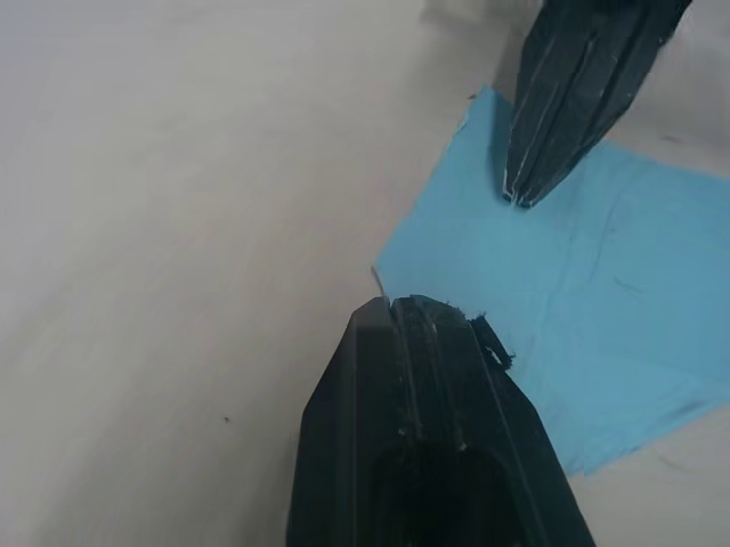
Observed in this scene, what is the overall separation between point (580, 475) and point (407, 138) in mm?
102

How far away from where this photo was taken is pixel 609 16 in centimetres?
11.3

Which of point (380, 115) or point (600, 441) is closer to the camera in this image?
point (600, 441)

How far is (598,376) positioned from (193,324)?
9.2 centimetres

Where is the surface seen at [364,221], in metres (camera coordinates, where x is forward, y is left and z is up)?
(0.122, 0.000, 0.014)

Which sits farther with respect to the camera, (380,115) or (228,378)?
(380,115)

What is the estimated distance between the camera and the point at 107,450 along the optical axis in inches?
3.60

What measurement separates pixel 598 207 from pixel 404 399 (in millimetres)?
93

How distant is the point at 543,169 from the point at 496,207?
0.015m

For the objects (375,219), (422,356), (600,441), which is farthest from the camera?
(375,219)

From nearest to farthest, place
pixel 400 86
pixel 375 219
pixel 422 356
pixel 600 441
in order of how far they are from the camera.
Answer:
pixel 422 356, pixel 600 441, pixel 375 219, pixel 400 86

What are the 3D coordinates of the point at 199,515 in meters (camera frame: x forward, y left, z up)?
(0.085, 0.032, -0.046)

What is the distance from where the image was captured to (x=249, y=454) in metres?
0.091

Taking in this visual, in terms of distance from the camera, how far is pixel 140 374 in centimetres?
10.0

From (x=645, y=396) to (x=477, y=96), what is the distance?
0.348 feet

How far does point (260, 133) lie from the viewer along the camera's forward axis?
5.69 inches

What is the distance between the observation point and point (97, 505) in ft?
0.282

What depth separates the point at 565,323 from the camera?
0.102m

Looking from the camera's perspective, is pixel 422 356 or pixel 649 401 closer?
pixel 422 356

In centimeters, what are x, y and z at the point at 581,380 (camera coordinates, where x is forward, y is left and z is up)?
(9.5, -4.6, -2.3)

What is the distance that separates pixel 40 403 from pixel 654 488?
0.128m

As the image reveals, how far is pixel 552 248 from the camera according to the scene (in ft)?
0.374

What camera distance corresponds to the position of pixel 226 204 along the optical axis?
12.8 centimetres
